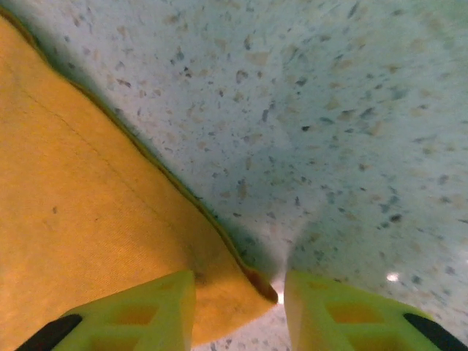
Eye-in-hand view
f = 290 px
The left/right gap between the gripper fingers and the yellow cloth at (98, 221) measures 5.3 centimetres left.
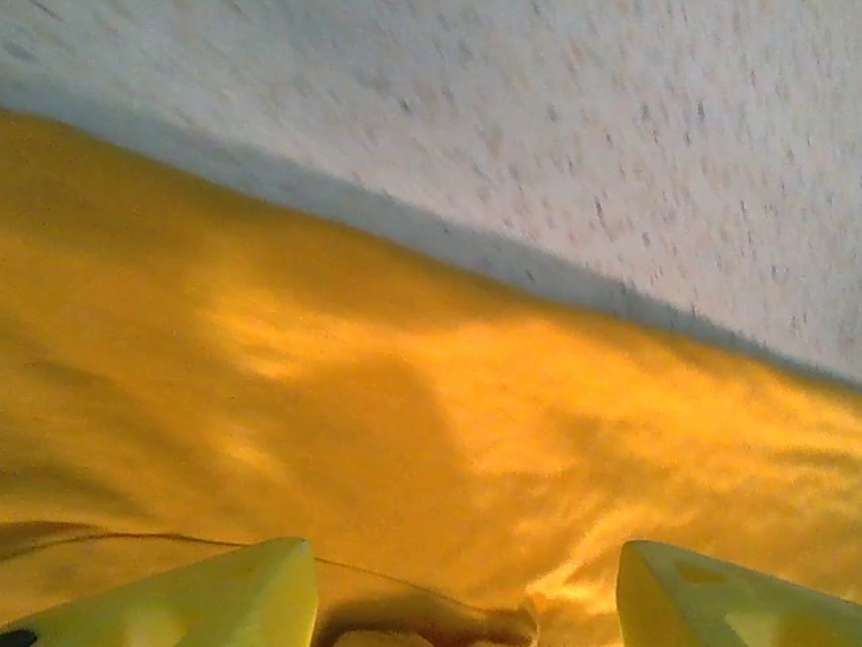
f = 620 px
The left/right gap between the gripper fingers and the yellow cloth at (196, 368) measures 6.9 centimetres left.
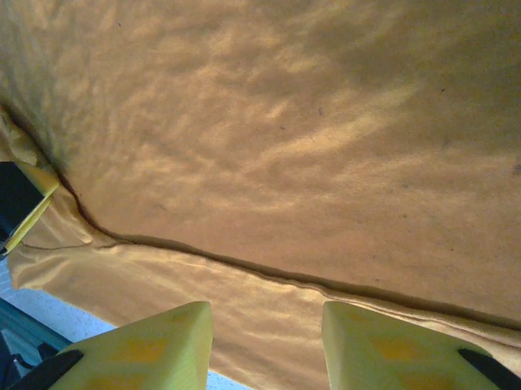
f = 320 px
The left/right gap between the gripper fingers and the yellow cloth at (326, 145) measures 2.9 centimetres right.
